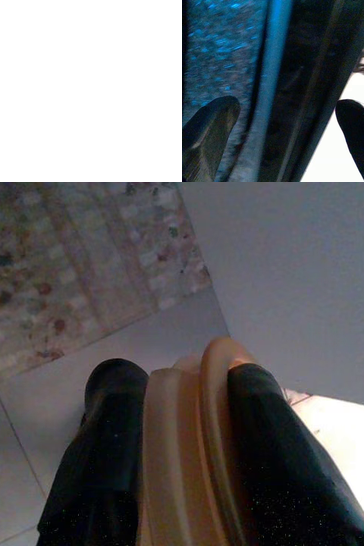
Prompt: Give an estimate of the distance between point [116, 268] and the round orange-tan container located at [180, 455]. Give it in metres. Reply in plain English.
Response: roughly 0.628 m

Prompt: Point [116, 268] or the round orange-tan container located at [180, 455]: which one is nearer the camera? Reply in plain English.
Response: It looks like the round orange-tan container located at [180, 455] is nearer.

Prompt: Order point [192, 426] and point [190, 228] by distance to the camera: which is closest? Reply in plain English.
Response: point [192, 426]

Prompt: nearer the camera? point [180, 491] or point [82, 361]
Reply in plain English.
Response: Point [180, 491] is closest.

Prompt: depth from camera for point [144, 265]
Give it in metres. Reply in plain English.
Response: Roughly 0.653 m.

Prompt: camera to point [199, 264] distance pls
Give it in metres. Reply in plain English.
Response: That's 0.685 m.

Prompt: Checking: how far is point [180, 491] from point [144, 265] (metres)? Reply in plain English.
Response: It comes to 0.642 m.

